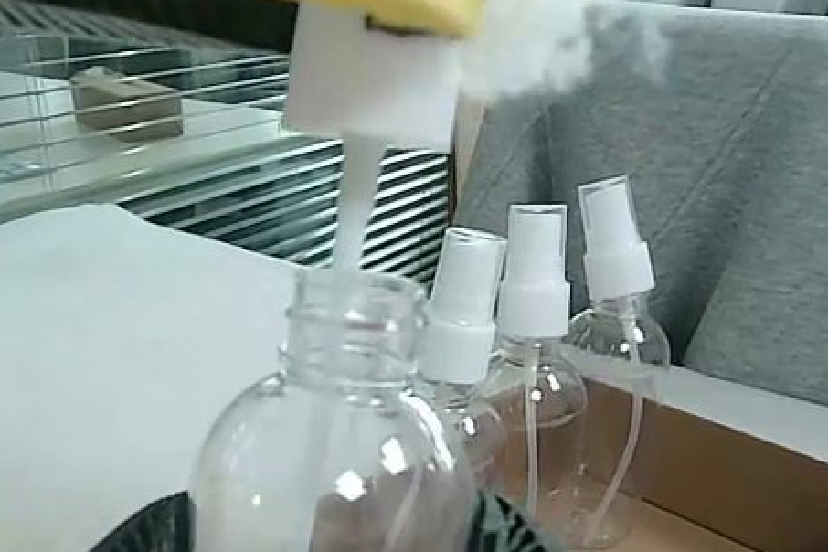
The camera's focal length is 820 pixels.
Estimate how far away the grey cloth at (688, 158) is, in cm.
46.2
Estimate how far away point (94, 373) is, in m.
0.50
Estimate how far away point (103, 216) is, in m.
0.77
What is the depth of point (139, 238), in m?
0.72
